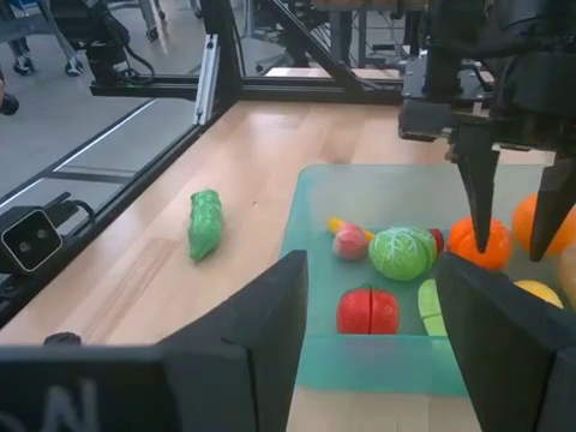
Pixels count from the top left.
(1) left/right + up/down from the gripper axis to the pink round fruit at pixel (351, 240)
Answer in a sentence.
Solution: The alignment correction needed for the pink round fruit at pixel (351, 240) in gripper coordinates is 0.1 inches to the right and 3.4 inches down.
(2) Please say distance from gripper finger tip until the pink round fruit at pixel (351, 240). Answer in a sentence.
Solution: The gap between the jaw tips and the pink round fruit at pixel (351, 240) is about 9.0 inches.
